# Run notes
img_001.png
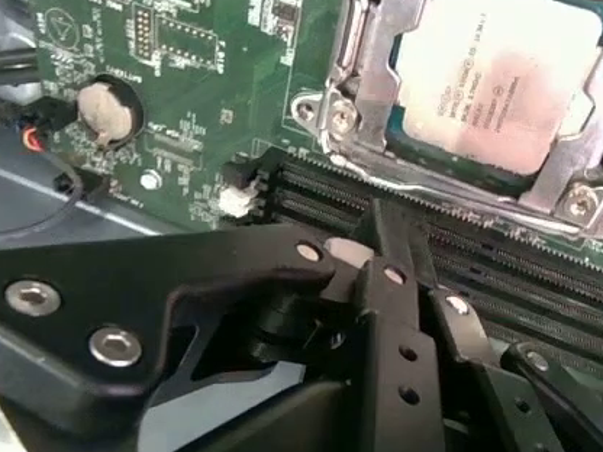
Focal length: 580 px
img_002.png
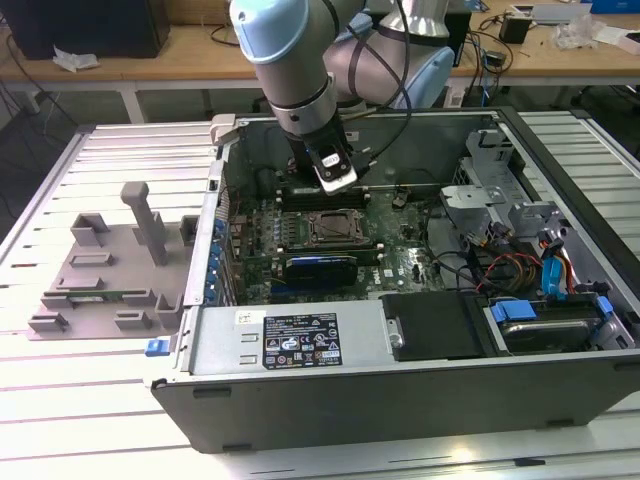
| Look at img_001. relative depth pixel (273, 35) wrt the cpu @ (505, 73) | 2.8 centimeters |
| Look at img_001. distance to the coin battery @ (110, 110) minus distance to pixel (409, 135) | 3.9 centimeters |
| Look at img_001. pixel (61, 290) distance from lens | 7.8 centimeters |
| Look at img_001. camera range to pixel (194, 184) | 20.9 centimeters |
